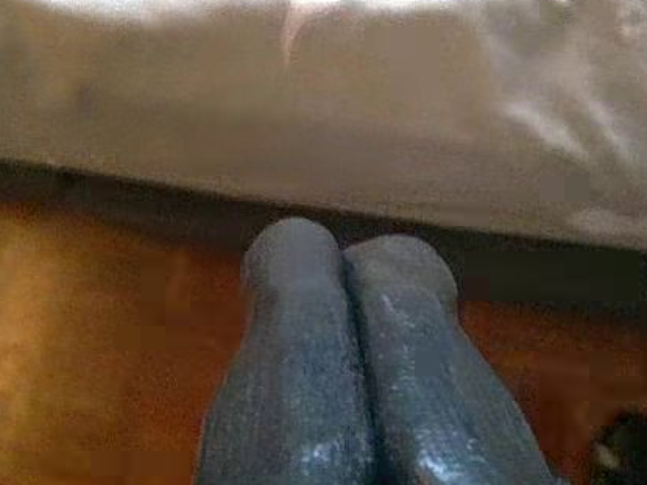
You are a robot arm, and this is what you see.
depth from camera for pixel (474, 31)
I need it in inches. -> 11.6
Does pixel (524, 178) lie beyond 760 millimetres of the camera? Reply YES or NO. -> NO
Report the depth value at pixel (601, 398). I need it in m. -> 0.703
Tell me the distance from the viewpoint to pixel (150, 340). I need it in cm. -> 72.4
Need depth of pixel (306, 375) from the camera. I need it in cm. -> 6.2
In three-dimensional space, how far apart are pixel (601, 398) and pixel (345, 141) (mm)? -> 515
